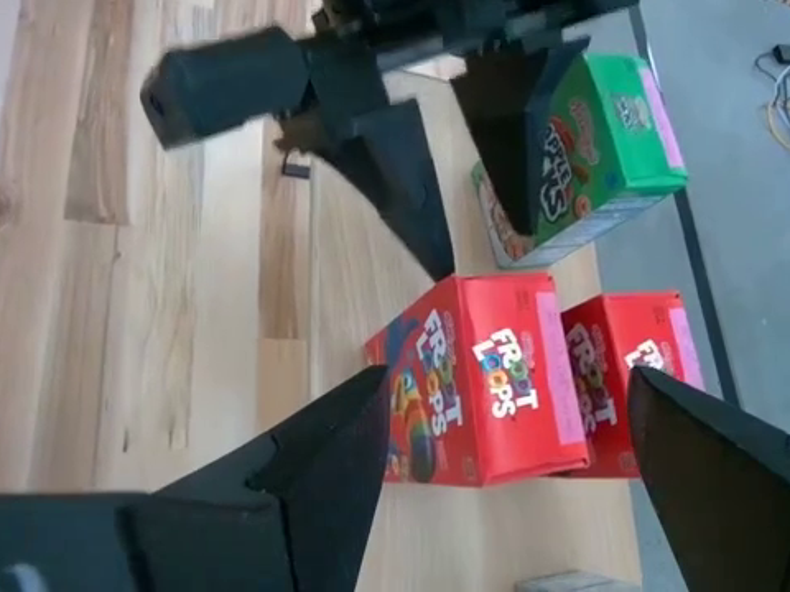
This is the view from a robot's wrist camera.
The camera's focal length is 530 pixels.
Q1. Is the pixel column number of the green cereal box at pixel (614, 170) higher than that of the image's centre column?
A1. yes

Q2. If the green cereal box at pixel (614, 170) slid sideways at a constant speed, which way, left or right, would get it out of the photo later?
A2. left

